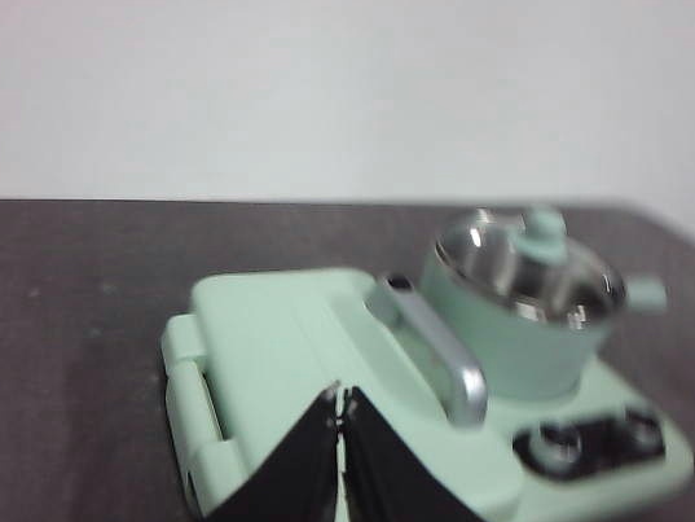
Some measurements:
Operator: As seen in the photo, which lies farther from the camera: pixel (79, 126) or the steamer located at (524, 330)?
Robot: pixel (79, 126)
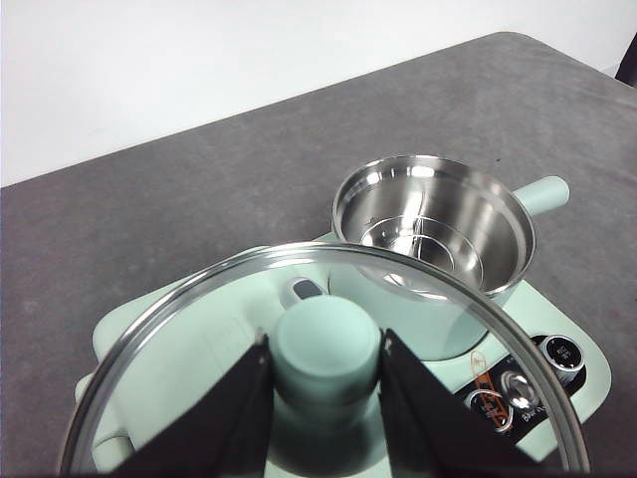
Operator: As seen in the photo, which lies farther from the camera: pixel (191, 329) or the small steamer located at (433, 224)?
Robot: small steamer located at (433, 224)
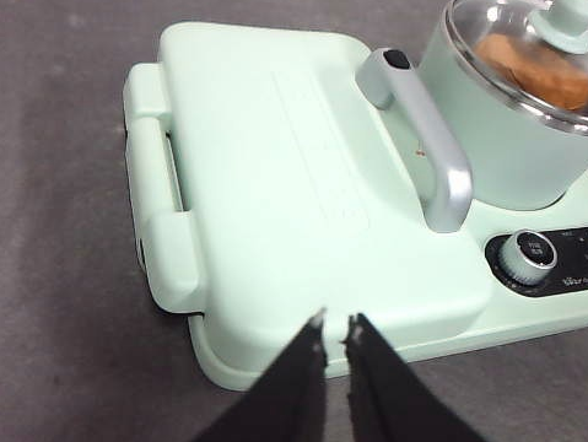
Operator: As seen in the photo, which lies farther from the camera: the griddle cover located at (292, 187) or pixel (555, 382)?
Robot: pixel (555, 382)
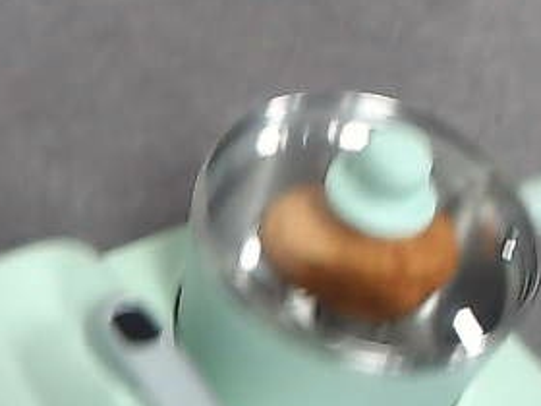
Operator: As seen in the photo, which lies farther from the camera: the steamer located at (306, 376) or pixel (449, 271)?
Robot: pixel (449, 271)
